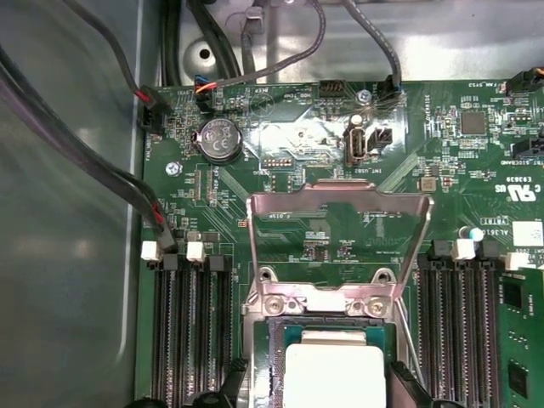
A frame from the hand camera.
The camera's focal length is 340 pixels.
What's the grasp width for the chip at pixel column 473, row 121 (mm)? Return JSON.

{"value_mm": 11}

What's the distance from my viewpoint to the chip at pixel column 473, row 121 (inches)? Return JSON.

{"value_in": 6}

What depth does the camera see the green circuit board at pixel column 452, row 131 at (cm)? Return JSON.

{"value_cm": 16}

